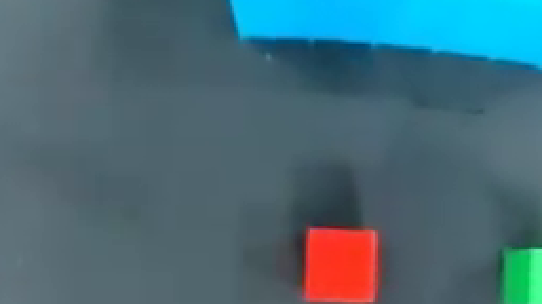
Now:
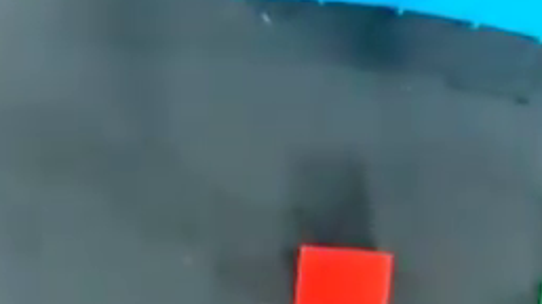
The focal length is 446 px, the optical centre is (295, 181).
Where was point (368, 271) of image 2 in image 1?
[359, 243]
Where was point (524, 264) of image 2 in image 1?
[486, 240]
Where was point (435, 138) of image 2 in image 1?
[407, 143]
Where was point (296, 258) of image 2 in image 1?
[303, 242]
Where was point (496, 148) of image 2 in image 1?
[457, 149]
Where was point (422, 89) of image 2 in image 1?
[395, 106]
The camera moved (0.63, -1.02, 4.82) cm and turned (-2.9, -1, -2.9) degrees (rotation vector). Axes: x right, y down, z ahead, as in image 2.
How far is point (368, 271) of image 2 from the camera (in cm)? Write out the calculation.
Same point in image 1: (359, 243)
Lens distortion: small
Without the rotation = (359, 243) rotated by (2.9, 1, 2.9) degrees = (364, 224)
Parallax in y = 224 - 271 = -47 px
Pixels from centre = 224 - 181 = 43 px
Depth = (focal length · move down - pixels from centre · move ahead) / parallax = (446 · (-1.02) - 43 · 4.82) / (-47) = (-454.92 - 207.26) / (-47) = -662.18 / (-47) = 14.1 cm
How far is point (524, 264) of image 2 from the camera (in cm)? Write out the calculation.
Same point in image 1: (486, 240)
Lens distortion: too large to triangulate
Depth by eye ≈ 16.5 cm
